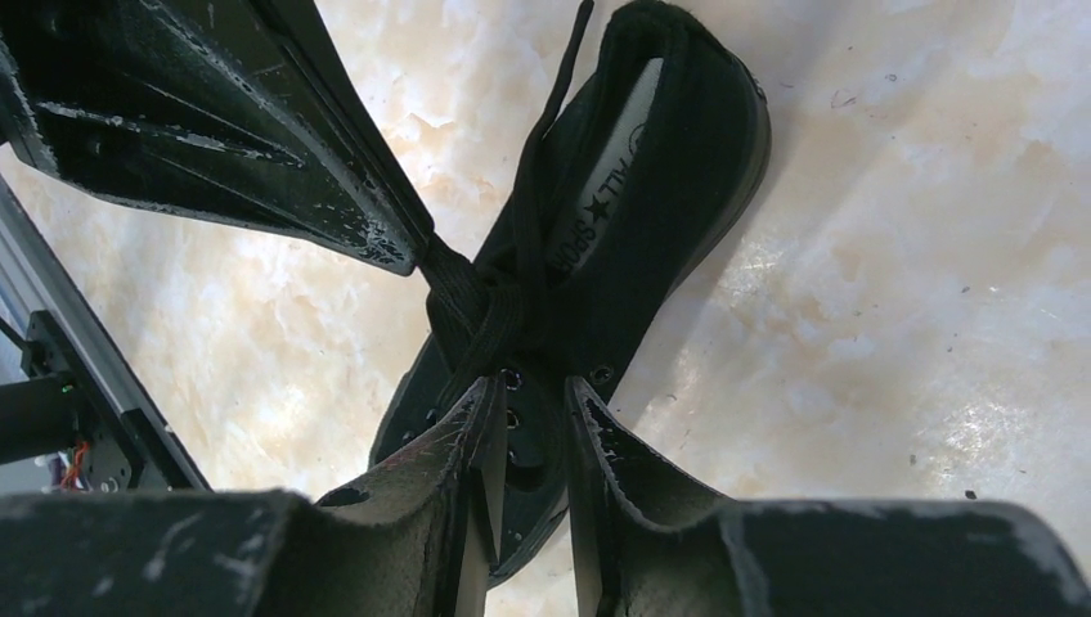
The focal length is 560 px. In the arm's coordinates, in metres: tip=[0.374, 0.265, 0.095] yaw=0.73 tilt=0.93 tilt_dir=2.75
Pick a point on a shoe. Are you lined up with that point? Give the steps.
Shoe: pixel (646, 163)
Where the gripper would land if lowered straight down: (633, 354)
Gap right in the image ≈ 0.027 m
Gap up in the image ≈ 0.059 m
Image right, in the arm's axes = (cos(yaw), sin(yaw)) = (cos(0.73), sin(0.73)) = (0.745, 0.667)
Image up, in the arm's axes = (-sin(yaw), cos(yaw)) = (-0.667, 0.745)
Move = gap right · image right + gap up · image up = 0.027 · (0.745, 0.667) + 0.059 · (-0.667, 0.745) = (-0.019, 0.062) m
New position = tip + move = (0.374, 0.265) + (-0.019, 0.062) = (0.355, 0.327) m
Length of the move = √((-0.019)² + 0.062²) = 0.065 m
Lined up (within 0.02 m)? 0.065 ≥ 0.02, so no
